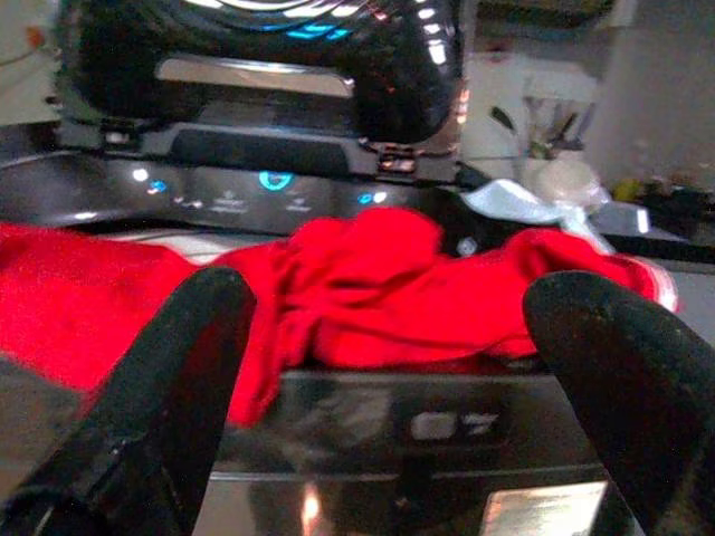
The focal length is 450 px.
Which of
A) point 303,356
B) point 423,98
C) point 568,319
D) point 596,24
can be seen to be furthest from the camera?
point 596,24

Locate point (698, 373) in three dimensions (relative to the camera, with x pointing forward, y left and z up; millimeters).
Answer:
(61, -47, -15)

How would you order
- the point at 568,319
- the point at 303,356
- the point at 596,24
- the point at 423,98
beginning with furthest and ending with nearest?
the point at 596,24, the point at 423,98, the point at 303,356, the point at 568,319

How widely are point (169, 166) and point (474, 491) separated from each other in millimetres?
510

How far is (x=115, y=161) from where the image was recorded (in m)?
0.56

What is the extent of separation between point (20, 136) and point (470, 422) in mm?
554

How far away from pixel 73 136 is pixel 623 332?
61.6 cm

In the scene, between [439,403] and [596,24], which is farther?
[596,24]

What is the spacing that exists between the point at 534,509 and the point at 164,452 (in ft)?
0.74

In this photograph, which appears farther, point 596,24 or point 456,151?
point 596,24

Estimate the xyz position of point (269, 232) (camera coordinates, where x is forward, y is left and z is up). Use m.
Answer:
(0.598, 0.117, 0.038)

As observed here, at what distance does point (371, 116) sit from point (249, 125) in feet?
0.49

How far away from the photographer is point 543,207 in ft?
1.12

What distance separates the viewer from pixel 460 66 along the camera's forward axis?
0.52 meters

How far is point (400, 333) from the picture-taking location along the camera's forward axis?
8.49 inches

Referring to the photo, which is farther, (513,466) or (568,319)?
(513,466)

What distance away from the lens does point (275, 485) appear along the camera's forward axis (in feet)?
0.67

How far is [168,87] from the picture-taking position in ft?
1.69

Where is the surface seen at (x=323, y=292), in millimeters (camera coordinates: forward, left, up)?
(229, 18, -16)

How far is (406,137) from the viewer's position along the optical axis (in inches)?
21.27

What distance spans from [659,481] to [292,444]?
0.520 feet

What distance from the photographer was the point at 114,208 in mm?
558

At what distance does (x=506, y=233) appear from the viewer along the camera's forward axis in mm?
348
